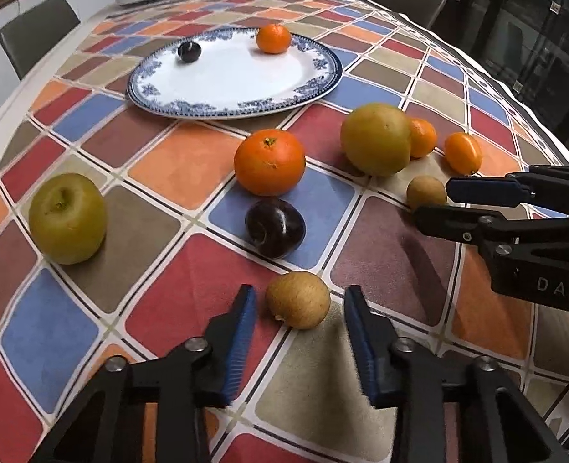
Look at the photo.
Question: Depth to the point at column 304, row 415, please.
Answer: 4.1 in

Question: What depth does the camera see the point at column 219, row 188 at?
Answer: 6.5 in

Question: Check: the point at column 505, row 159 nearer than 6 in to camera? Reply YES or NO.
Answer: NO

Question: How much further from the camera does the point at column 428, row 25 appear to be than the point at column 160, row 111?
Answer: 12.9 in

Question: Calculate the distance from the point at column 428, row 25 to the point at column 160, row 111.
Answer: 28.6 in

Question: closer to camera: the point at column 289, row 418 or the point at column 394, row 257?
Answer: the point at column 289, row 418

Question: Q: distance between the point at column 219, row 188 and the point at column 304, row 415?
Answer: 5.2 in

